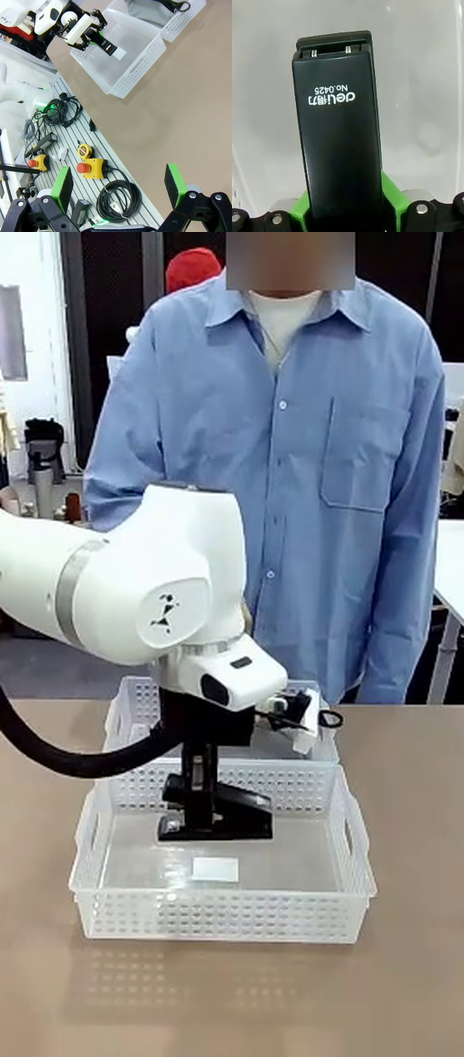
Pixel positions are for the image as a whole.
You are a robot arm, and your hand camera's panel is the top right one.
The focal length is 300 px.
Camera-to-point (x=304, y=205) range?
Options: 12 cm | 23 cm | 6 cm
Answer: 12 cm
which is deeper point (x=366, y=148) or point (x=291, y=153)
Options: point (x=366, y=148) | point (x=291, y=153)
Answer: point (x=291, y=153)
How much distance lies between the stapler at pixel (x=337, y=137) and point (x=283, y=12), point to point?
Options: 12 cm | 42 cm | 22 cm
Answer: 12 cm
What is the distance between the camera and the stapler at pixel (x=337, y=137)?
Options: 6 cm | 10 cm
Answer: 10 cm
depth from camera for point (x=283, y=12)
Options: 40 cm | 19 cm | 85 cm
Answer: 19 cm
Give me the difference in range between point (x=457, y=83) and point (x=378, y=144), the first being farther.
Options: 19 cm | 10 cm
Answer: 10 cm
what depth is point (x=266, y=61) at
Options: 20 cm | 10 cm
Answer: 20 cm
